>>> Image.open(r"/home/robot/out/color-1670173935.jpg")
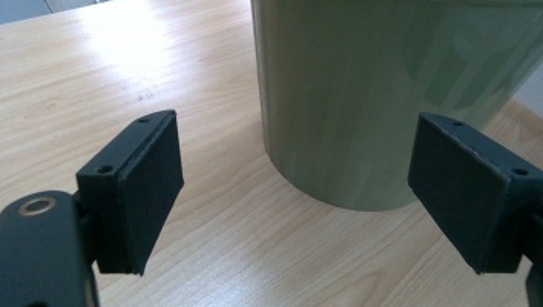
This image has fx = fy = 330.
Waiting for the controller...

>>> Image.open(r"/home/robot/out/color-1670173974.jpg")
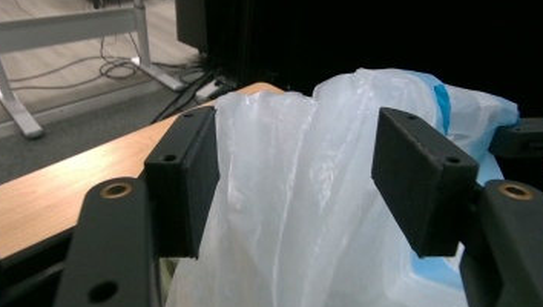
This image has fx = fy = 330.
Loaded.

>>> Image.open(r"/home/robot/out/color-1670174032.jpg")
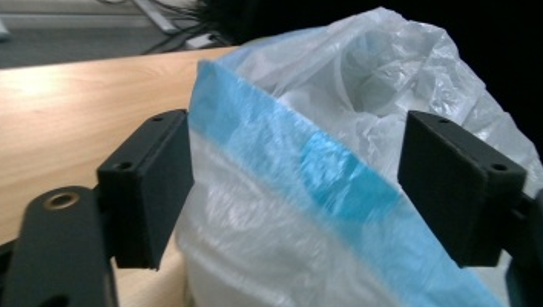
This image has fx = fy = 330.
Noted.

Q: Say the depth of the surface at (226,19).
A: 73.6 inches.
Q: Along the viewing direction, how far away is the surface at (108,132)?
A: 14.6 inches.
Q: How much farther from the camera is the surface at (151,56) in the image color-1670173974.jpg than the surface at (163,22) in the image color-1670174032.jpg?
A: 17.9 inches.
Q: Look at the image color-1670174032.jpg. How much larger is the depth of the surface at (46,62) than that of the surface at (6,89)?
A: 37.4 inches.
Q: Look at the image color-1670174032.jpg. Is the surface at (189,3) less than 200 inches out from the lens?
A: Yes.
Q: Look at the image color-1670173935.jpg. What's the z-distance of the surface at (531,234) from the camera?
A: 2.8 inches.
